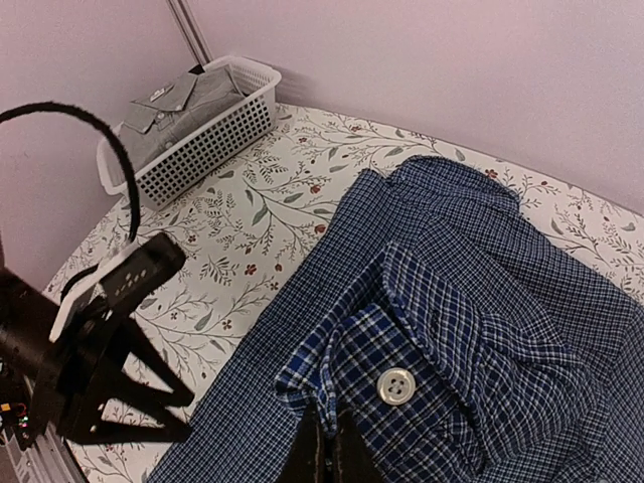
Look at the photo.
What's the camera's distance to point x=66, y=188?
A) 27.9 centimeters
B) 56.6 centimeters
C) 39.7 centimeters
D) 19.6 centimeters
B)

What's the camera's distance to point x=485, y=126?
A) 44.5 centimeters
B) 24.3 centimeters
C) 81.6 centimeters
A)

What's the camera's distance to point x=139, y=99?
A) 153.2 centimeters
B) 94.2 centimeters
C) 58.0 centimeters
C)

